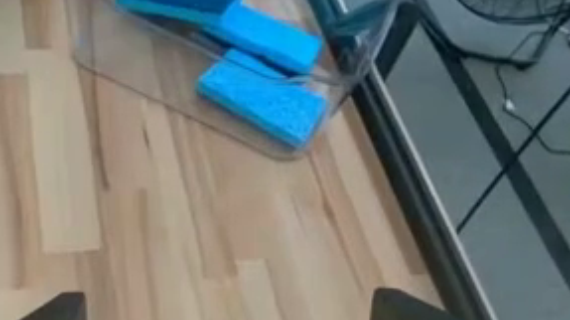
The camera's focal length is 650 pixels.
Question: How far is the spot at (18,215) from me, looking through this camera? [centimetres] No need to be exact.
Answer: 44 cm

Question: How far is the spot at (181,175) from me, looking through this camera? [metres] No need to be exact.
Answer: 0.51 m

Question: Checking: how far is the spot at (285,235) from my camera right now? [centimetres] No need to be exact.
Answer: 51 cm

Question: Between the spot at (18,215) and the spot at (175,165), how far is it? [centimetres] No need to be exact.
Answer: 13 cm

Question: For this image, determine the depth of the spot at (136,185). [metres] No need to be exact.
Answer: 0.49 m

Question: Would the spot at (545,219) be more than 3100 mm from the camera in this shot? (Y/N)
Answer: N

